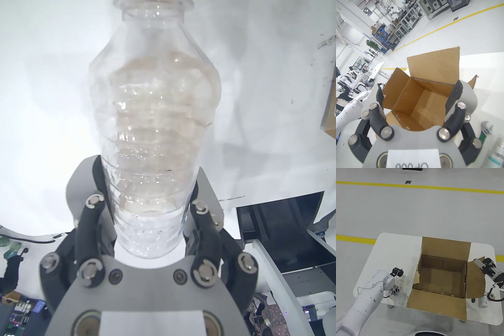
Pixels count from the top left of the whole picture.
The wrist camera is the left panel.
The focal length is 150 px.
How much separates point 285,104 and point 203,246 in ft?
0.385

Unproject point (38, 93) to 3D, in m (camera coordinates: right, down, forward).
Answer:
(-0.097, -0.056, 0.099)

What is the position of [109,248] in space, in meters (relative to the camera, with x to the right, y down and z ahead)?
(-0.031, 0.043, 0.076)

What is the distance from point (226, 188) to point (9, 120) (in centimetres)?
21.5

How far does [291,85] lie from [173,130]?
0.100 metres

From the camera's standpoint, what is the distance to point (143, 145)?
0.227 ft

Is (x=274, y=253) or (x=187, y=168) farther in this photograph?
(x=274, y=253)

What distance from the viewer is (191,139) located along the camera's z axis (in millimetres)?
78

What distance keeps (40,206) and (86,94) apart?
172 mm

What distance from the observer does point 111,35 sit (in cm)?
8.4

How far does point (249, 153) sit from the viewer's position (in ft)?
0.466

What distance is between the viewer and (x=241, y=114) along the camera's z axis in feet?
0.394

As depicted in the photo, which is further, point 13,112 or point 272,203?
point 272,203

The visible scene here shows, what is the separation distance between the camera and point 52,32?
0.260 feet

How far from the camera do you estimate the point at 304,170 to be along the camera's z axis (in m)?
0.159

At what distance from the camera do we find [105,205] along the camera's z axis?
83 millimetres

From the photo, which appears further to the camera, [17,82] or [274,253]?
[274,253]

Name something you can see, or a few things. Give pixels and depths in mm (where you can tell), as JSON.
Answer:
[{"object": "clear plastic bottle", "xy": [155, 121]}, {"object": "white table", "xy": [15, 95], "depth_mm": 98}]
